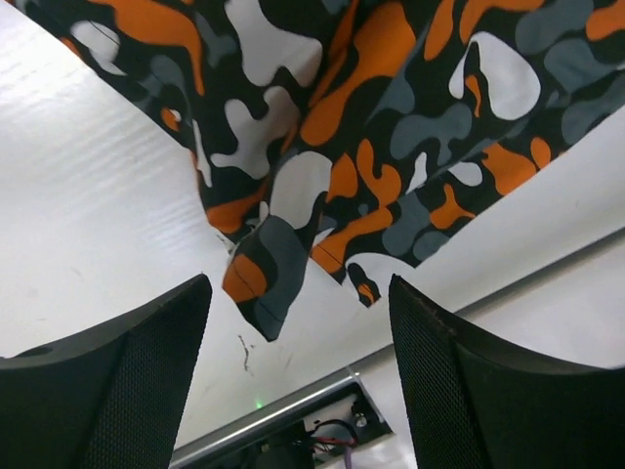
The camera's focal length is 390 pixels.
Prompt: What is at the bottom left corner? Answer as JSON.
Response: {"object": "gripper finger"}

Prompt: How far is the point at (615, 156) to the point seen at (264, 283)?
Response: 29 cm

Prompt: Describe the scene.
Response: A crumpled piece of patterned cloth lies on a pale, smooth surface, seen from above between two dark gripper fingers. Below it, a metallic-looking edge borders the surface, with some wires and a dark part beyond it.

Prompt: What is the distance between the camera and the point seen at (264, 283)?
Response: 15 cm

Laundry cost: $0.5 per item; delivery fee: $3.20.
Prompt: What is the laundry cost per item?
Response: The laundry cost is $0.5 per item.

Prompt: Guess how far the point at (24, 267) is from the lens.
Response: 21 cm

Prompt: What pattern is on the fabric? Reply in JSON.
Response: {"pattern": "camouflage-like blotches"}

Prompt: How far does the point at (273, 382) lie from the point of view of this shot?
Response: 32 cm

